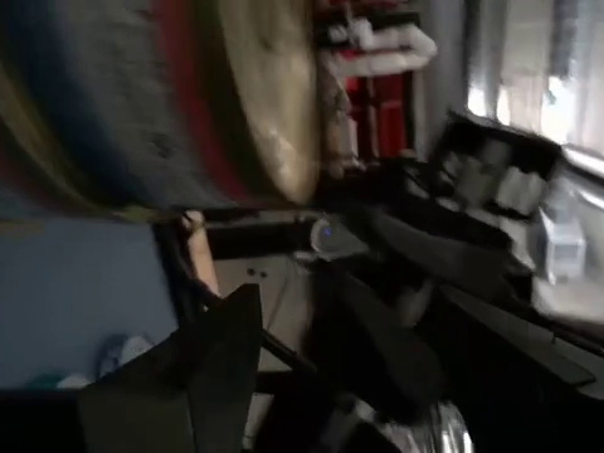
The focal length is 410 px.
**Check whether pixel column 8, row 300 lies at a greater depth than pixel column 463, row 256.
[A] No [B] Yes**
B

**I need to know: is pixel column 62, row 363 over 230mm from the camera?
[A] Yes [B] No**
A

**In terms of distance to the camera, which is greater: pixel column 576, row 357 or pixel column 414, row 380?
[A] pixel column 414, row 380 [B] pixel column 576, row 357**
A

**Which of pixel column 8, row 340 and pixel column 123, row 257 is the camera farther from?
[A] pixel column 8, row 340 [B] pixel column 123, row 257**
B

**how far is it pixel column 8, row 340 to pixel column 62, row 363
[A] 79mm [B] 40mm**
A

